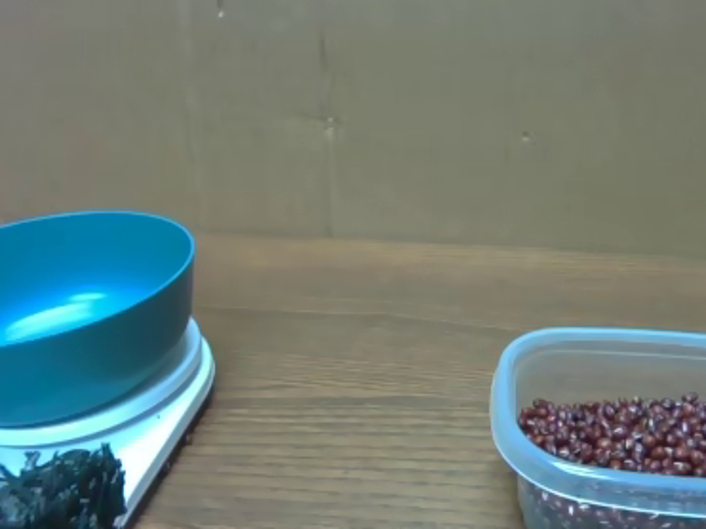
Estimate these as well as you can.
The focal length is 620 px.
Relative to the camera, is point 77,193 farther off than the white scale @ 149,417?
yes
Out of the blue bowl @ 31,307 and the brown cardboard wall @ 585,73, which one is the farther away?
brown cardboard wall
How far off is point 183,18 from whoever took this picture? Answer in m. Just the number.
0.602
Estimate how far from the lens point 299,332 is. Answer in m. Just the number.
0.490
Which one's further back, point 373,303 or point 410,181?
point 410,181
